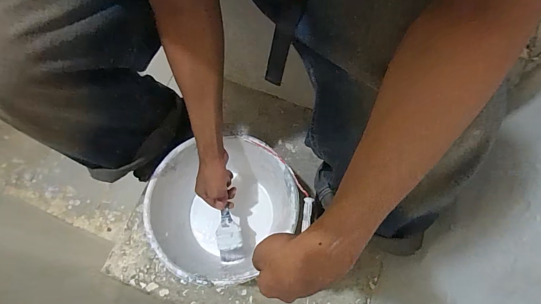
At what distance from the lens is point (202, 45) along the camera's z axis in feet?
1.442

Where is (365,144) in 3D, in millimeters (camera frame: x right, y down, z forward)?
(87, -7, 290)

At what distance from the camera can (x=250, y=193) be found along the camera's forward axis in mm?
771

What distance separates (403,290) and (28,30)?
27.12 inches

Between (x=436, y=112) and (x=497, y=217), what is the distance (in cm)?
25.2

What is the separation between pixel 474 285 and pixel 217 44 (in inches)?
18.49

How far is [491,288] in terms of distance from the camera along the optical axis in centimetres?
37.1

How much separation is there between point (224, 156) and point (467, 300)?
1.380ft

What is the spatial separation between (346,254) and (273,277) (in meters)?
0.083

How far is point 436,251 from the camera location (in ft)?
1.746

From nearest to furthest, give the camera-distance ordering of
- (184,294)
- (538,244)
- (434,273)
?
1. (538,244)
2. (434,273)
3. (184,294)

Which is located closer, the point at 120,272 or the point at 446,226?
the point at 446,226

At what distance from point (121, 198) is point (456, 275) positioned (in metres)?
1.206

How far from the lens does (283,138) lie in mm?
850

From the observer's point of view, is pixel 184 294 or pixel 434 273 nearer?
pixel 434 273

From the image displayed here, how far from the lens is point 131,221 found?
791 millimetres

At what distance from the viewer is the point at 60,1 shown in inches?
13.86

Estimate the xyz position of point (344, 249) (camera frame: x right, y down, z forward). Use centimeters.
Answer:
(6.3, 8.2, 26.8)

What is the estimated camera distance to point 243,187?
77.1 centimetres

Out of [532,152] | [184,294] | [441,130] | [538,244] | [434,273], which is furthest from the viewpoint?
[184,294]

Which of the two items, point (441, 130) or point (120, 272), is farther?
point (120, 272)

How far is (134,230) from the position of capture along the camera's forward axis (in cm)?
78.2

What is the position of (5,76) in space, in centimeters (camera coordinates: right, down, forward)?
(-29.3, -8.4, 35.1)
